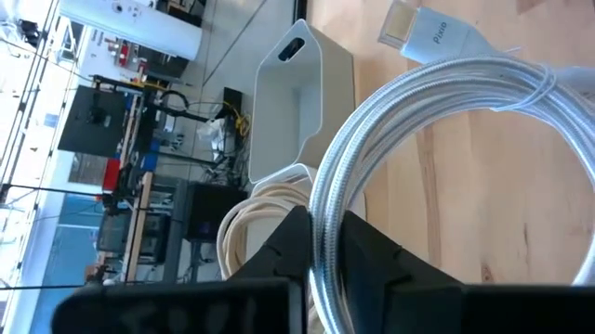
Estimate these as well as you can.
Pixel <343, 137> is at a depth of 0.10 meters.
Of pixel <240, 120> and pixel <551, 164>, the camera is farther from pixel <240, 120>.
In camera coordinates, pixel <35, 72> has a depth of 3.43 meters.
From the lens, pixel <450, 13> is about 0.28 meters away.
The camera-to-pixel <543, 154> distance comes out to 0.20 meters.
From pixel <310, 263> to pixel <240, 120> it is 3.30 meters.
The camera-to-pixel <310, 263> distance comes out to 0.07 meters.
